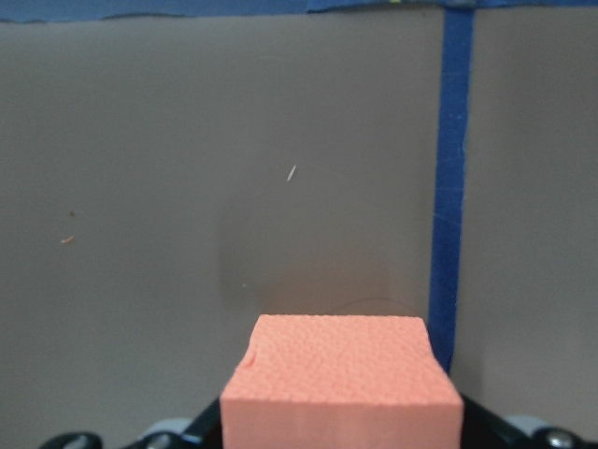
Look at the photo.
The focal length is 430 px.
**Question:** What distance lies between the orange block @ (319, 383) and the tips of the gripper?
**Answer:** approximately 5.4 cm

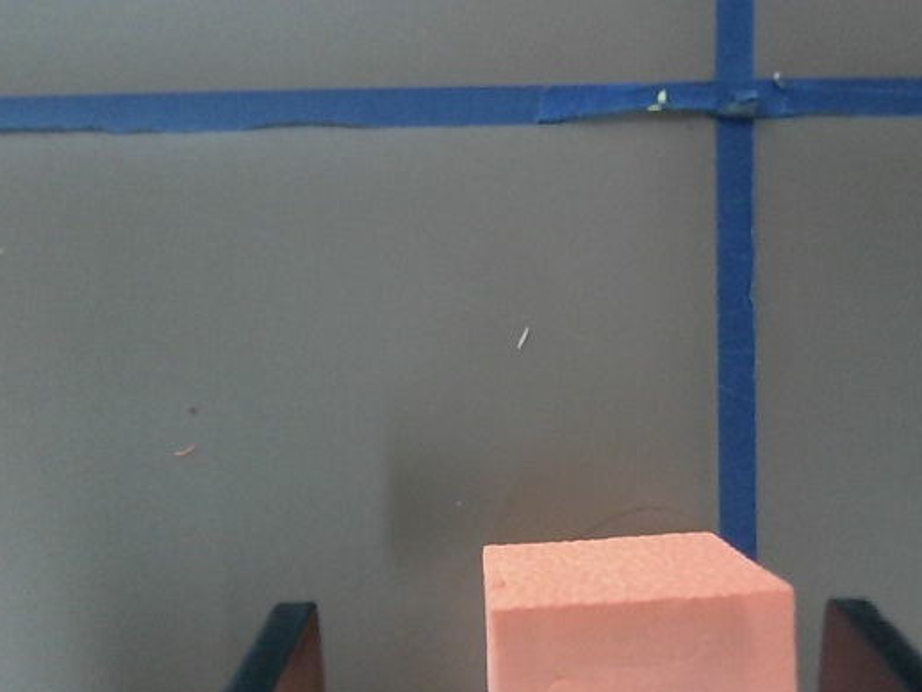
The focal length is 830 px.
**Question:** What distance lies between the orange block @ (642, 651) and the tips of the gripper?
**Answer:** approximately 1.5 cm

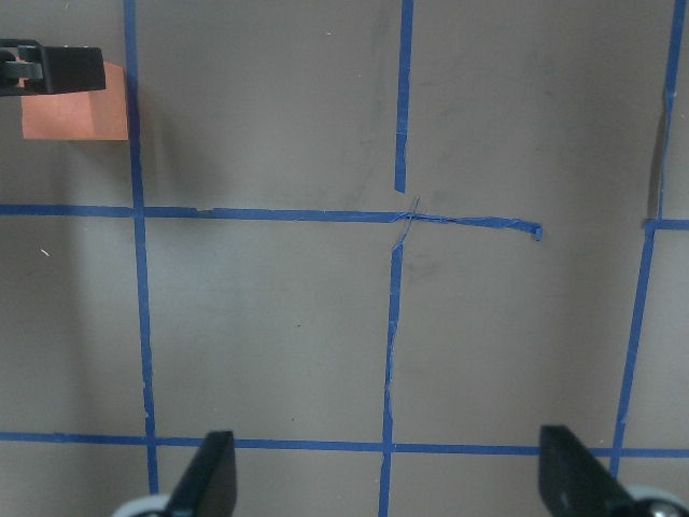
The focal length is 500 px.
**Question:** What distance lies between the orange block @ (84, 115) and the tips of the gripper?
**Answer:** approximately 36.4 cm

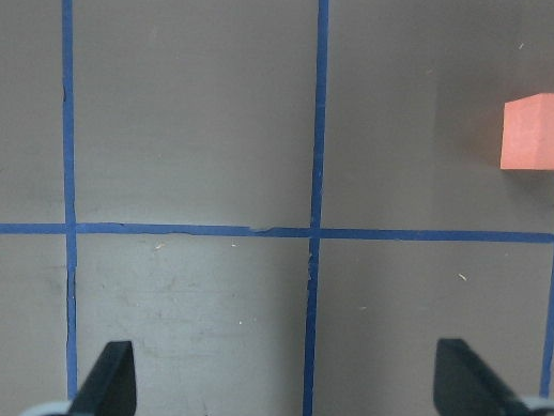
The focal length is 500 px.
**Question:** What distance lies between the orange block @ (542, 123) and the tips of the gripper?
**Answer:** approximately 37.1 cm

